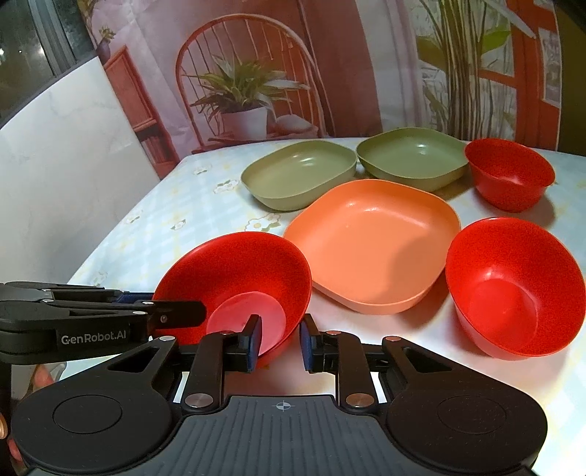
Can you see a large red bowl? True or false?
true
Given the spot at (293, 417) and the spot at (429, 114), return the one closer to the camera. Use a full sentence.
Of the spot at (293, 417) and the spot at (429, 114), the camera is closer to the spot at (293, 417).
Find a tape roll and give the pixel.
I can't see the tape roll here.
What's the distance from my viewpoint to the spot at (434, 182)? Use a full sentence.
The distance from the camera to the spot at (434, 182) is 257 millimeters.
